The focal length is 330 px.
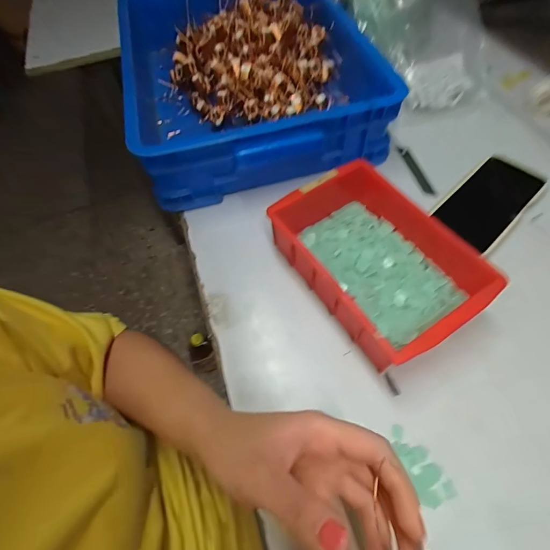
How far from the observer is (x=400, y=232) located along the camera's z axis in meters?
0.37

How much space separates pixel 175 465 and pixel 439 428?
255 mm

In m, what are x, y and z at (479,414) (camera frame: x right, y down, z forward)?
(0.182, 0.124, 0.290)

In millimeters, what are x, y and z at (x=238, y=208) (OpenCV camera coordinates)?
(-49, -89, 435)

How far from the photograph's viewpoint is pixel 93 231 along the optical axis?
1342 millimetres

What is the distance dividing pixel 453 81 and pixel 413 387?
1.438 ft

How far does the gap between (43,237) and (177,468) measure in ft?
4.58

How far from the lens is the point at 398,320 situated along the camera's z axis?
1.044ft

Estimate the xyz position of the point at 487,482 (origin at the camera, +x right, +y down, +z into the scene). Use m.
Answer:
(0.172, 0.168, 0.264)

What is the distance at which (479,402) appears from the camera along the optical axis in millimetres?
294

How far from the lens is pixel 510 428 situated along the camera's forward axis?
11.21 inches

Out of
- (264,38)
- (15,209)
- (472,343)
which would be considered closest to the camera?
(472,343)

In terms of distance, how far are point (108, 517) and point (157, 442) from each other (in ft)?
0.32

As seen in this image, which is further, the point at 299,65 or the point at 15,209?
the point at 15,209

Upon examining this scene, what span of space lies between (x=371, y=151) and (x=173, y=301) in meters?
0.93

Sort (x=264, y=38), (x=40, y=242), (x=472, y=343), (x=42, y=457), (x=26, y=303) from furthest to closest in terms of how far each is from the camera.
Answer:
(x=40, y=242), (x=264, y=38), (x=472, y=343), (x=26, y=303), (x=42, y=457)

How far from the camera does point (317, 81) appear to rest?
1.609 feet

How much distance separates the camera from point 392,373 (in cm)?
31.0

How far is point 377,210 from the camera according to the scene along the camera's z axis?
15.36 inches

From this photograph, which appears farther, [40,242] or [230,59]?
[40,242]

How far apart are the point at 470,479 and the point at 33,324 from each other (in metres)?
0.38

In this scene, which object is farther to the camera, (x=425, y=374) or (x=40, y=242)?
(x=40, y=242)

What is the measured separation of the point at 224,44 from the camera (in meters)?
0.48
